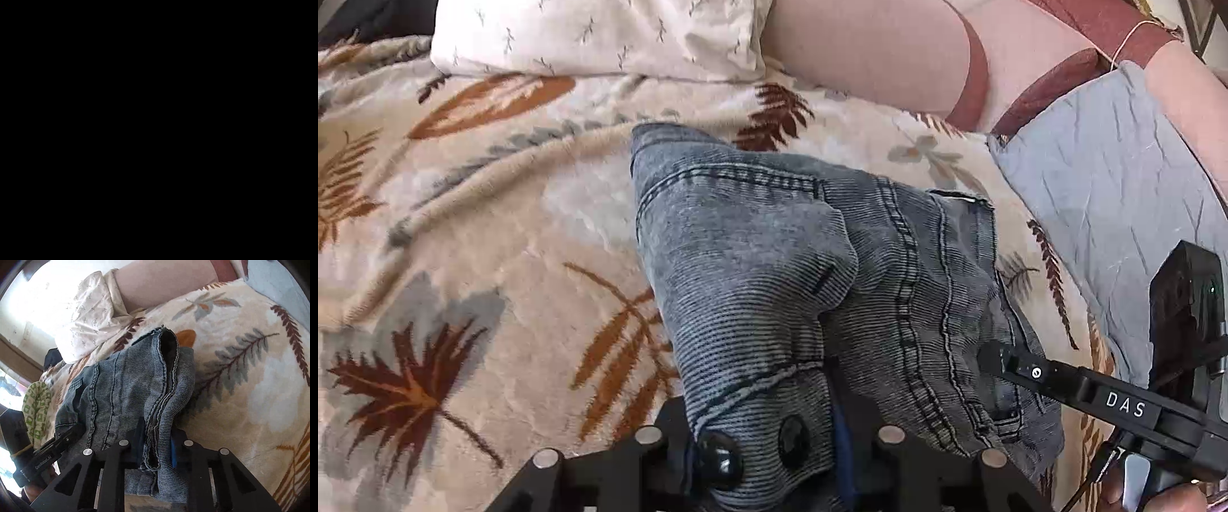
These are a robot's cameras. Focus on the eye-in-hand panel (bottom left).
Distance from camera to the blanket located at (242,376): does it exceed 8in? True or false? False.
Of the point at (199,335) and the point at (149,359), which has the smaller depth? Pretty sure it's the point at (149,359).
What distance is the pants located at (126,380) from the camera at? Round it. About 5in from the camera.
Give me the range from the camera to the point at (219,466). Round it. It's about 2in away.
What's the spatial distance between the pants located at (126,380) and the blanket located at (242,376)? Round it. It's about 6in.
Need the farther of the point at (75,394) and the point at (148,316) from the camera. It would be the point at (148,316).
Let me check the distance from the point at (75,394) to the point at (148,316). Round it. Somewhere around 11in.
